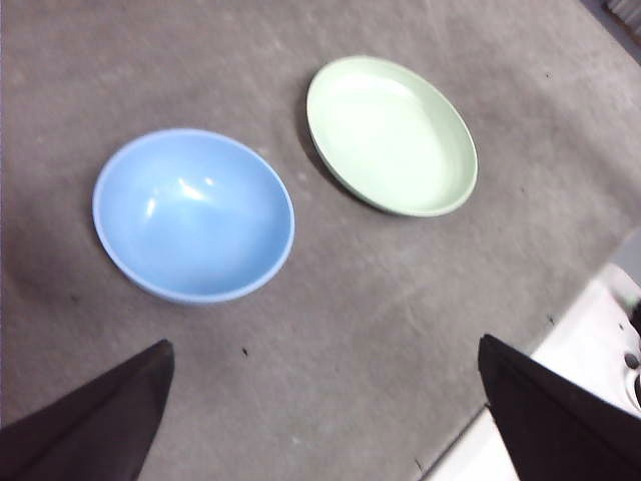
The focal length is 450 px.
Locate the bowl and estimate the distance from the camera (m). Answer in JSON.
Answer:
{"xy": [194, 212], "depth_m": 0.368}

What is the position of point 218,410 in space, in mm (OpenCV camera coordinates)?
(-76, 118, 318)

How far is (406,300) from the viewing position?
16.45 inches

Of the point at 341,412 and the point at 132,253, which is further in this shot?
the point at 341,412

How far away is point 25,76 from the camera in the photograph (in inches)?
14.92

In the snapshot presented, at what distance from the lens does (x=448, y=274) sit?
0.45 meters

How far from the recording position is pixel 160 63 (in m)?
0.44

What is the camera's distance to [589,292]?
1.690ft

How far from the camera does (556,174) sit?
1.951 ft

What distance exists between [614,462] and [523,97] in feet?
2.19

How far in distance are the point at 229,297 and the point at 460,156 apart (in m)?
0.33

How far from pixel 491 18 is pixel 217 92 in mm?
501

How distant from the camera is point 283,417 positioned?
33.2cm

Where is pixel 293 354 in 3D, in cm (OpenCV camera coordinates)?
(-2.7, 8.9, 35.6)

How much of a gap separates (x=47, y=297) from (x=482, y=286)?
377mm

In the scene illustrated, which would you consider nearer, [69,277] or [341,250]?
[69,277]

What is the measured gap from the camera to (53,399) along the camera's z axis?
0.29 meters

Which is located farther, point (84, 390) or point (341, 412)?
point (341, 412)
